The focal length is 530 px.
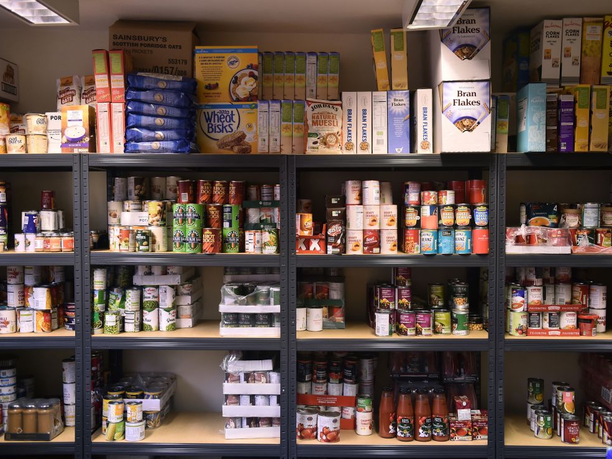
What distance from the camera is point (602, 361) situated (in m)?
3.11

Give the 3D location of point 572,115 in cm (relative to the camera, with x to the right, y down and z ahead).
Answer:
(144, -62, 283)

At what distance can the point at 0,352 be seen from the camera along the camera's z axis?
3503 millimetres

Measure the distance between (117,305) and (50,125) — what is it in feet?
3.62

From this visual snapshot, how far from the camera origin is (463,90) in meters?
2.75

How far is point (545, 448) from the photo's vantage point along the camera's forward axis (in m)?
2.88

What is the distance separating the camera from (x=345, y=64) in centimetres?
337

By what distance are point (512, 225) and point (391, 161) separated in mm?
1061

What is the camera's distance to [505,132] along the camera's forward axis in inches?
114

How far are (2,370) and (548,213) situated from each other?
329 cm

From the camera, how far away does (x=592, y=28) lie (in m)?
2.93

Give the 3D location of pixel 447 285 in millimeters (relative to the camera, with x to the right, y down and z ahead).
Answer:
(907, 358, 3353)

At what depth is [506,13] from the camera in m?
2.94

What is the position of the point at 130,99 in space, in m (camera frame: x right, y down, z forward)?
(-0.97, -0.72, 2.90)

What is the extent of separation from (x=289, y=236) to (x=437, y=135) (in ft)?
3.18

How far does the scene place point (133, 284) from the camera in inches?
124

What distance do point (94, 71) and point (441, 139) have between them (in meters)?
2.07

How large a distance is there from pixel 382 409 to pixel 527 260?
1.15 meters
